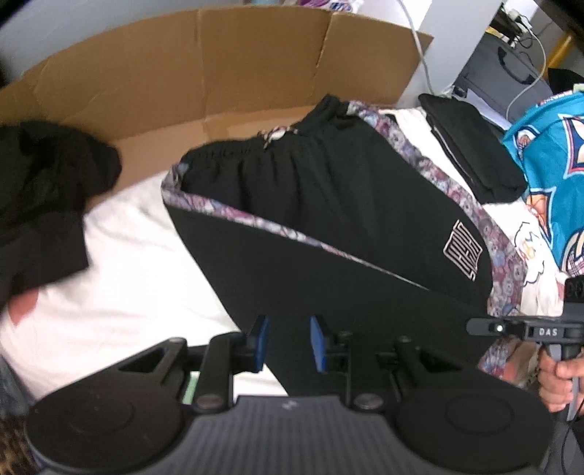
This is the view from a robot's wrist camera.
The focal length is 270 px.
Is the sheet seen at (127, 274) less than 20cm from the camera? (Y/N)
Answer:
N
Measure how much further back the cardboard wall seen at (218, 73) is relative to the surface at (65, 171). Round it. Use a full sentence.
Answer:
Taking the surface at (65, 171) as the reference, the cardboard wall seen at (218, 73) is farther away by 7cm.
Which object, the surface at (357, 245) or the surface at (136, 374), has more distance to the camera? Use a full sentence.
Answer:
Comparing the surface at (136, 374) and the surface at (357, 245), the more distant object is the surface at (357, 245).
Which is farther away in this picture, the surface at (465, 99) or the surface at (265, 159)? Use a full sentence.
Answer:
Looking at the surface at (465, 99) and the surface at (265, 159), the one further back is the surface at (465, 99).
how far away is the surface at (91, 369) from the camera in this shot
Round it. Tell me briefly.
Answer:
The camera is separated from the surface at (91, 369) by 23cm.
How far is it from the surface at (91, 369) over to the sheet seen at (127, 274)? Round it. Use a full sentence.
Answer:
Taking depth into account, the surface at (91, 369) and the sheet seen at (127, 274) are 13cm apart.
